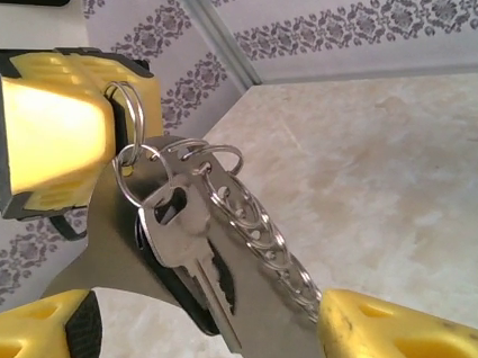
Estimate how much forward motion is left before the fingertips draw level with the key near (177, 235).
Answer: About 1.3 in.
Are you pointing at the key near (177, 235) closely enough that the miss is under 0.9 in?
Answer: yes
